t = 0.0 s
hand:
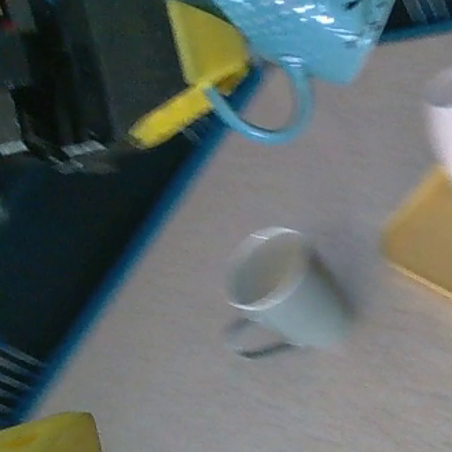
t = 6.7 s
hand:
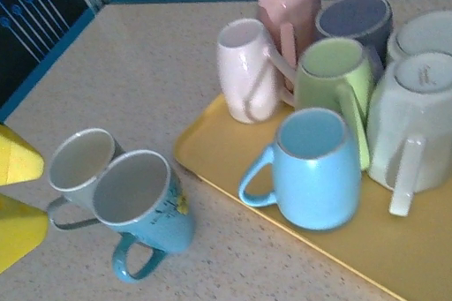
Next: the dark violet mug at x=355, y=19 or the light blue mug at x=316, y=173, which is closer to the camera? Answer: The light blue mug
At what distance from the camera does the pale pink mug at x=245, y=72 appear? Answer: 0.382 metres
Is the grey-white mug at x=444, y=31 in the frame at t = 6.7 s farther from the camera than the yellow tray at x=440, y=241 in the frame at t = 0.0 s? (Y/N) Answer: N
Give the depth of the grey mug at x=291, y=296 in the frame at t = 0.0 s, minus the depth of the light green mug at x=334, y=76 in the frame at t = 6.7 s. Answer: 0.119 metres
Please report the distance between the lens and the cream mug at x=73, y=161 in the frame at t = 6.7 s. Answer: 0.394 metres
